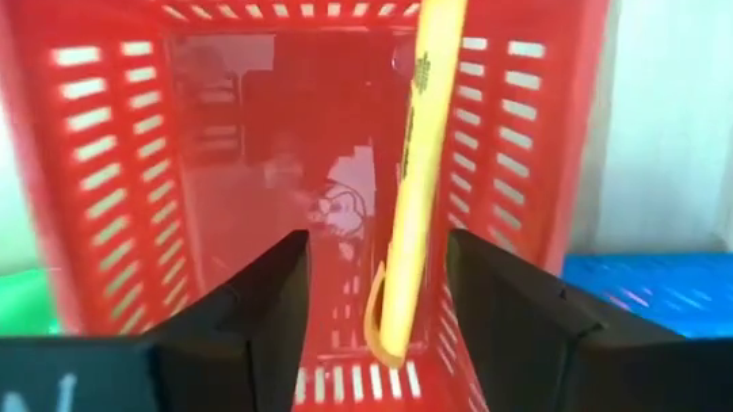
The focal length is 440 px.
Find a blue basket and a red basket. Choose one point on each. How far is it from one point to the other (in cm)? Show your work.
Blue basket: at (701, 293), depth: about 13.4 cm
Red basket: at (205, 58), depth: about 13.0 cm
Offset across the image: about 16.8 cm
Depth offset = 13.4 - 13.0 = 0.4 cm
Straight-line distance = sqrt(offset across the image^2 + depth offset^2) = sqrt(16.8^2 + 0.4^2) = 16.8 cm
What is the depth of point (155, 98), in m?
0.126
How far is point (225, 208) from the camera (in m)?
0.146
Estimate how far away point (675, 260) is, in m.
0.158
